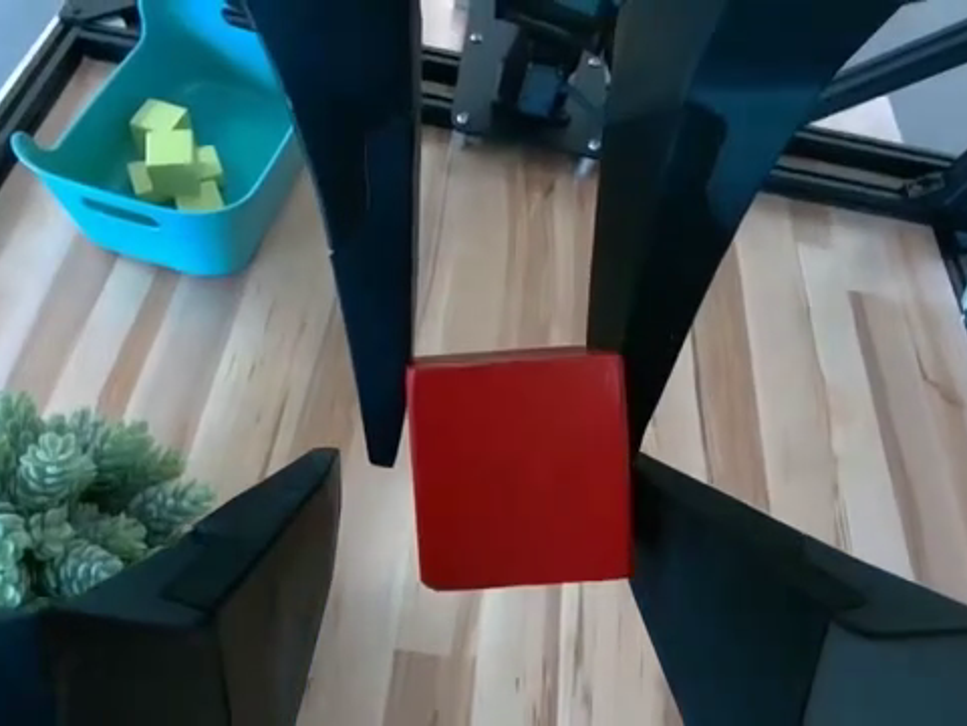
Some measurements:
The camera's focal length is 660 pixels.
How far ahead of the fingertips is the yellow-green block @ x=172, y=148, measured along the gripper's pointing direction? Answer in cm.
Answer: ~36.9 cm
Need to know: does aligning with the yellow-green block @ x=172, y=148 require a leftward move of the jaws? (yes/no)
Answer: yes
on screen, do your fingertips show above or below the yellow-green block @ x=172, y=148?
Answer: below
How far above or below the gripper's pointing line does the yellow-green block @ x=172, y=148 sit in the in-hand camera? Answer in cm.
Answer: up by 4.6 cm
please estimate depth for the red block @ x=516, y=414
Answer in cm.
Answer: ~8.9 cm
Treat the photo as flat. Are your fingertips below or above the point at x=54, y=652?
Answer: above
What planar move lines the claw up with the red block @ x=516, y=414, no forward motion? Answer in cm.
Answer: right by 0.2 cm, up by 1.9 cm
